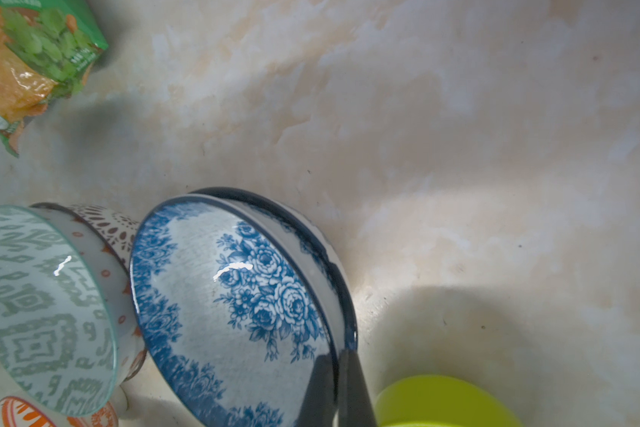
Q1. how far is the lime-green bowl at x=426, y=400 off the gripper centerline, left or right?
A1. right 5.0 cm

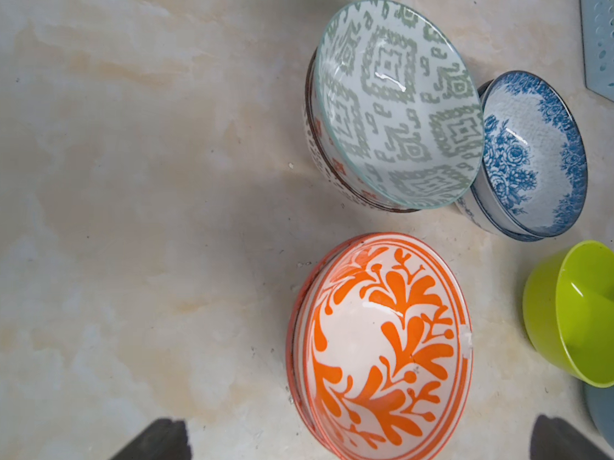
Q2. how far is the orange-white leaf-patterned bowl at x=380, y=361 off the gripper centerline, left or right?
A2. right 2.4 cm

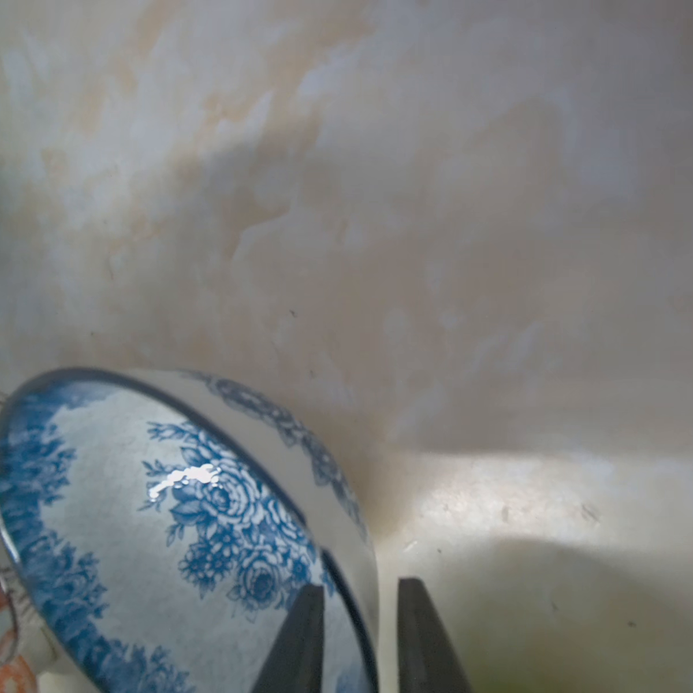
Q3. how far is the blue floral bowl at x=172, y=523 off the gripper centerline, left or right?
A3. left 6.2 cm

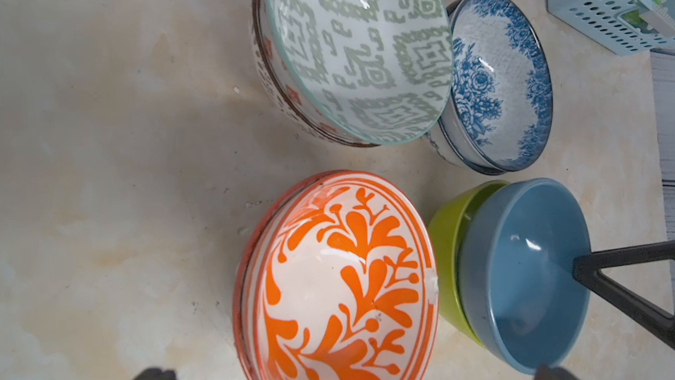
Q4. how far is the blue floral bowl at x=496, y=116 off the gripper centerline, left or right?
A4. right 12.6 cm

